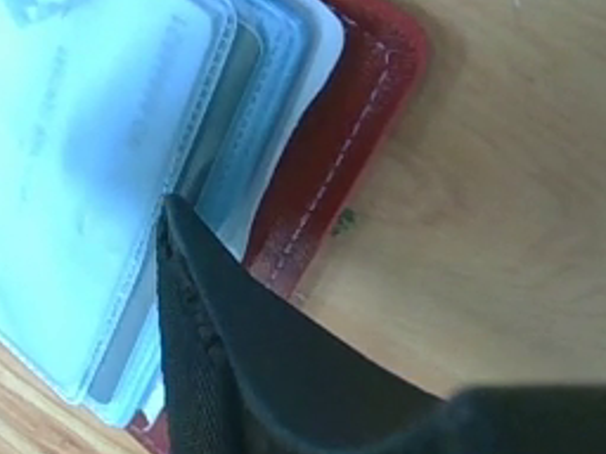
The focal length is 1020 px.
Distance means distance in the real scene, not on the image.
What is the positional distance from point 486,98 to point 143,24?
0.148 ft

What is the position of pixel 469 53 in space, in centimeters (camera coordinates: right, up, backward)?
(2.0, 2.1, -12.7)

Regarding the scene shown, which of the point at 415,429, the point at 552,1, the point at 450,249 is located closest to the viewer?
the point at 415,429

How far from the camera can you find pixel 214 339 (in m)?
0.09

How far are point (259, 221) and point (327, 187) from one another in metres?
0.01

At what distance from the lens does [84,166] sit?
0.15 m

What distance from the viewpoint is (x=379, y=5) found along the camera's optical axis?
12.9cm

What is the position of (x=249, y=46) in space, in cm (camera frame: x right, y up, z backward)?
(-0.7, 2.3, -13.0)

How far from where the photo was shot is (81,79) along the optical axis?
0.479 feet

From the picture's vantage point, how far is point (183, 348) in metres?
0.11

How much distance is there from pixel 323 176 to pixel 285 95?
0.63 inches

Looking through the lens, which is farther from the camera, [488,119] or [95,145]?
[95,145]

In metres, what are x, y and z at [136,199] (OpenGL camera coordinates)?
(-0.025, 0.004, -0.152)

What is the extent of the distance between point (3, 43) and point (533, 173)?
7.9cm

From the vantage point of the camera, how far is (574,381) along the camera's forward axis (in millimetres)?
145

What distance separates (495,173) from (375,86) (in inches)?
0.72

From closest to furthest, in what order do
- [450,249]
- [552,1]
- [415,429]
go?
[415,429] < [552,1] < [450,249]

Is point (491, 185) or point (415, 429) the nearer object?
point (415, 429)

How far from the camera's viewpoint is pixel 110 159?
15.1cm

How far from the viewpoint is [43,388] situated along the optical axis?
213mm

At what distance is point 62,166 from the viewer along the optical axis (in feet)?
0.51

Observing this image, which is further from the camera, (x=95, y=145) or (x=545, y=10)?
(x=95, y=145)
